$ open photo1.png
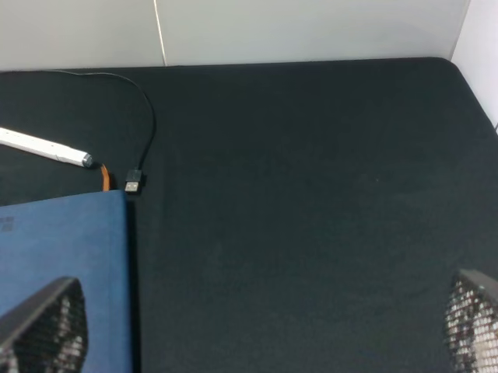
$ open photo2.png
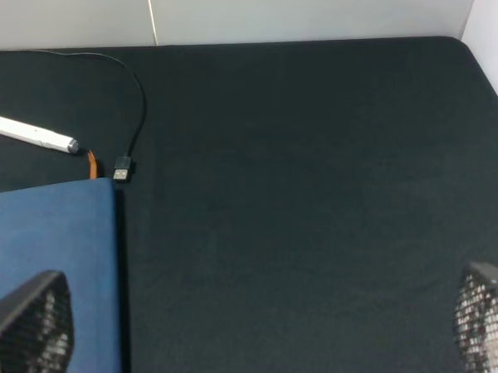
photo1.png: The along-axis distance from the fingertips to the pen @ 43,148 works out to 377 millimeters.
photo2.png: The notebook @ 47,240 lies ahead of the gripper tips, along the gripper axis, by 246 millimeters.
